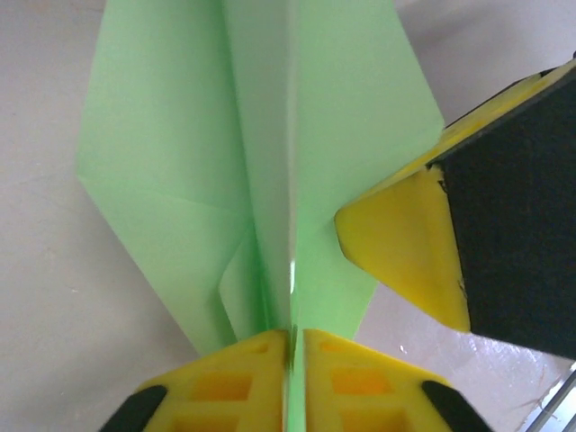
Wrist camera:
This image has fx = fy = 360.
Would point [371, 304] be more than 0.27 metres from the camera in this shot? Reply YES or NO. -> NO.
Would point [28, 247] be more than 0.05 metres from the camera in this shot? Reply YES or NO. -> YES.
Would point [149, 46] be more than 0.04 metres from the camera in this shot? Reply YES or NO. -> YES.
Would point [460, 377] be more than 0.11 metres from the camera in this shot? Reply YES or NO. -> YES.
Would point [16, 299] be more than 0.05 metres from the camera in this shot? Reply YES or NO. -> YES.
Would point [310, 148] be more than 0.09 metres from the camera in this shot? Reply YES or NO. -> YES.
